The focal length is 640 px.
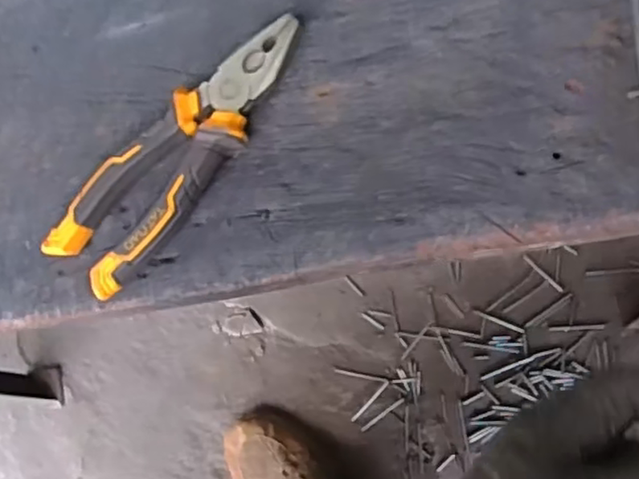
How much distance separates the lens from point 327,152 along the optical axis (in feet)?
1.261

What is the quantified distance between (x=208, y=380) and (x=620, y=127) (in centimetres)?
60.5

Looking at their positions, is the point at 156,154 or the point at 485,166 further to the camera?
the point at 156,154

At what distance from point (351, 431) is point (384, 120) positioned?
481 millimetres

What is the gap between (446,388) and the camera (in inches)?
28.75

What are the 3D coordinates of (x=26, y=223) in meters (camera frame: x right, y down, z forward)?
(-0.182, -0.008, 0.420)

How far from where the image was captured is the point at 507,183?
35.4 centimetres

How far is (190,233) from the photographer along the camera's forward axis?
0.396 meters

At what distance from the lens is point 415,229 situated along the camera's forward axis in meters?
0.362

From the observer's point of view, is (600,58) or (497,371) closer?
(600,58)

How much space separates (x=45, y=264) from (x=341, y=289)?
0.414 m

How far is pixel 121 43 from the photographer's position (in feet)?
1.383

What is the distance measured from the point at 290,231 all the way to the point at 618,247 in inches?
19.24

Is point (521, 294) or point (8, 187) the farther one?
point (521, 294)

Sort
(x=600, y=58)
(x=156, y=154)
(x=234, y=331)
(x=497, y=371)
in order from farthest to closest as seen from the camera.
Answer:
1. (x=234, y=331)
2. (x=497, y=371)
3. (x=156, y=154)
4. (x=600, y=58)

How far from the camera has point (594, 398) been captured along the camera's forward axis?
9.95 inches

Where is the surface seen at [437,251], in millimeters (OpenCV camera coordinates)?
(68, 7, 362)

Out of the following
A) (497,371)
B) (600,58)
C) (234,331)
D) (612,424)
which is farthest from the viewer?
(234,331)

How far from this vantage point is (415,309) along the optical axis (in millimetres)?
756

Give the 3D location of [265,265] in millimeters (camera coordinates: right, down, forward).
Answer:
(-31, 17, 379)

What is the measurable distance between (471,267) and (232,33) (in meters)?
0.445

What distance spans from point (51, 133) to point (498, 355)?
52.5cm

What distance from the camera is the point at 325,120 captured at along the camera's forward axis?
388 millimetres
